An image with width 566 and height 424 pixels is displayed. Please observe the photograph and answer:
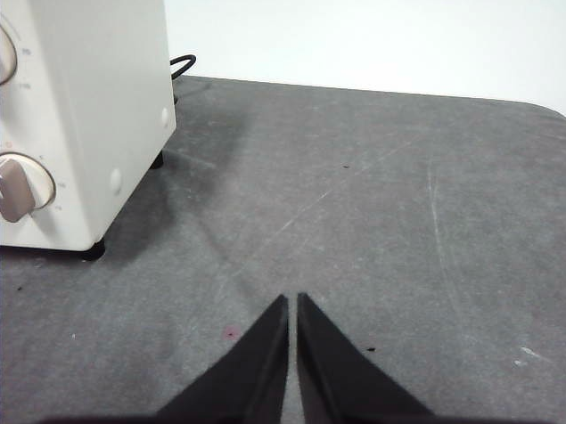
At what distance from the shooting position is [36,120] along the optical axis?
0.702ft

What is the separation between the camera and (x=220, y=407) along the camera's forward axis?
0.068 m

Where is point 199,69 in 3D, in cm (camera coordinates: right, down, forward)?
(-13.9, -23.7, 67.3)

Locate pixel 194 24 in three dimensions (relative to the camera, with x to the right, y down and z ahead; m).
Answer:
(-0.138, -0.294, 0.634)

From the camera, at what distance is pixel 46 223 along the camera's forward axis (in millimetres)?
252

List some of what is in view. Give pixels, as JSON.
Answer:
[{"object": "black power cable", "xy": [181, 62]}]

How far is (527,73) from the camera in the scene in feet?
2.108

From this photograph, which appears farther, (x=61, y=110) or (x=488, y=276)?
(x=488, y=276)

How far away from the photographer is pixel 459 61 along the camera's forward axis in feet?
2.102

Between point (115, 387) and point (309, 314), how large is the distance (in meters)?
0.165

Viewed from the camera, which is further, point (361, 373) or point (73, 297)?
point (73, 297)

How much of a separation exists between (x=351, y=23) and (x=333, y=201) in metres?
0.373

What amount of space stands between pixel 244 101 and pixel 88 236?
0.383 m

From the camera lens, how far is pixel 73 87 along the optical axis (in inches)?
8.72

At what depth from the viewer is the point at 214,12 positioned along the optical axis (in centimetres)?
62.3

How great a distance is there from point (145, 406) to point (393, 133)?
440mm

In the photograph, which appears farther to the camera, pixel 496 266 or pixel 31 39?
pixel 496 266

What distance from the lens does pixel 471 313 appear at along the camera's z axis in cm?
27.5
